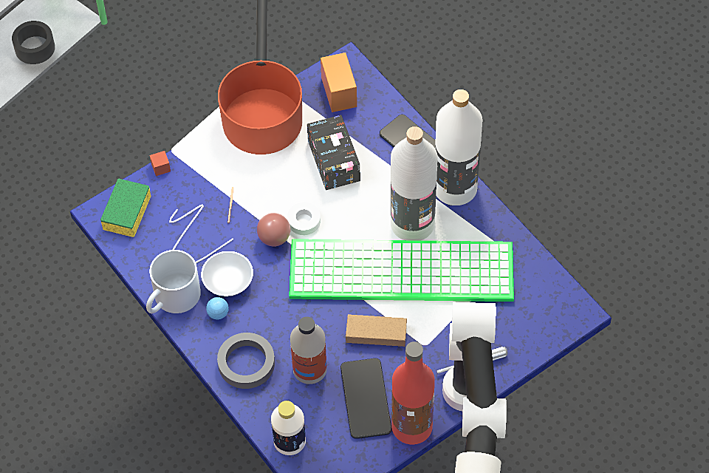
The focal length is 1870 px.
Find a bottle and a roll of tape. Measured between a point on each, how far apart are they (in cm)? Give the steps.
Bottle: at (413, 186), depth ≈ 352.3 cm
Roll of tape: at (241, 342), depth ≈ 356.2 cm
Offset across the image ≈ 43.9 cm
Depth offset = 356.2 - 352.3 = 3.9 cm
Total distance = √(offset across the image² + depth offset²) = √(43.9² + 3.9²) = 44.1 cm
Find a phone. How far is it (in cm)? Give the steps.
Position in the image: (365, 398)
Opposite edges: (346, 401), (385, 395)
Apparent size = √((385 - 346)² + (401 - 395)²) = 39 px
Physical size ≈ 7.5 cm
Depth = focal length × physical size / apparent size = 1870 × 7.5 / 39 = 359.6 cm
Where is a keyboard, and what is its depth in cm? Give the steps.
Position in the image: (402, 270)
Opposite edges: (290, 269), (513, 271)
Apparent size = √((513 - 290)² + (271 - 269)²) = 223 px
Physical size ≈ 43.2 cm
Depth = focal length × physical size / apparent size = 1870 × 43.2 / 223 = 362.3 cm
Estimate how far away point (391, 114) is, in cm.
385.4
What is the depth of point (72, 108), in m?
4.69
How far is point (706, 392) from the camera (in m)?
4.25
